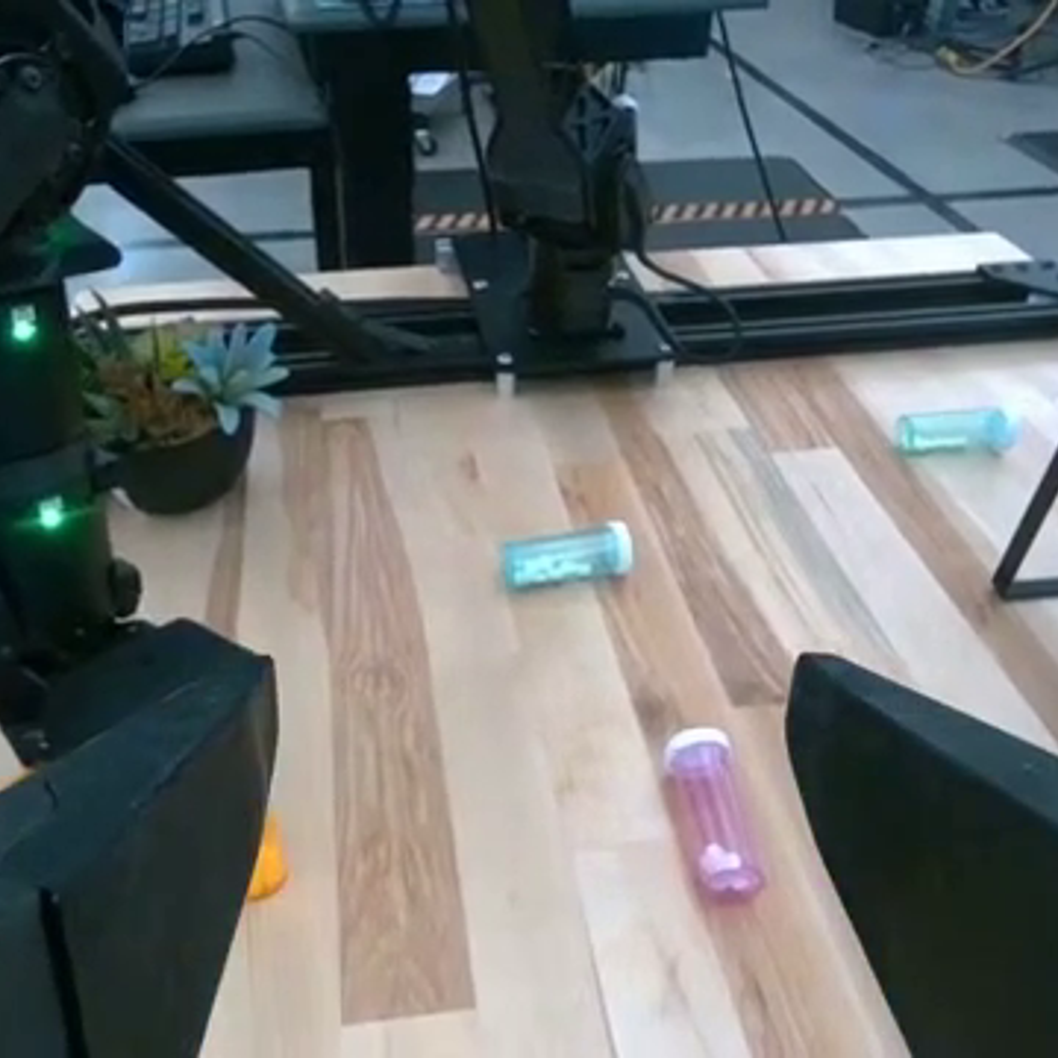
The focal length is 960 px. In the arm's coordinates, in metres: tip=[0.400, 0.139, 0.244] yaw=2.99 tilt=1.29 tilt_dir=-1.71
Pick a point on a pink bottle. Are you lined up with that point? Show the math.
Pink bottle: pixel (700, 753)
Going straight down, the gripper lands: below the picture
Offset right in the picture ≈ 0.077 m
Offset up in the picture ≈ 0.178 m
Picture right, in the arm's axes = (cos(yaw), sin(yaw)) = (cos(2.99), sin(2.99)) = (-0.989, 0.151)
Picture up, in the arm's axes = (-sin(yaw), cos(yaw)) = (-0.151, -0.989)
Move = offset right × picture right + offset up × picture up = 0.077 × (-0.989, 0.151) + 0.178 × (-0.151, -0.989) = (-0.103, -0.164) m
New position = tip + move = (0.400, 0.139) + (-0.103, -0.164) = (0.297, -0.025) m
Length of the move = √((-0.103)² + (-0.164)²) = 0.194 m
Lined up (within 0.02 m)? 0.194 ≥ 0.02, so no
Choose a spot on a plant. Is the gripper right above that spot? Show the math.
Plant: pixel (236, 371)
Going straight down, the gripper lands: below the picture
Offset right in the picture ≈ -0.126 m
Offset up in the picture ≈ 0.362 m
Picture right, in the arm's axes = (cos(yaw), sin(yaw)) = (cos(2.99), sin(2.99)) = (-0.989, 0.151)
Picture up, in the arm's axes = (-sin(yaw), cos(yaw)) = (-0.151, -0.989)
Move = offset right × picture right + offset up × picture up = -0.126 × (-0.989, 0.151) + 0.362 × (-0.151, -0.989) = (0.070, -0.377) m
New position = tip + move = (0.400, 0.139) + (0.070, -0.377) = (0.470, -0.238) m
Length of the move = √(0.070² + (-0.377)²) = 0.383 m
Lined up (within 0.02 m)? 0.383 ≥ 0.02, so no
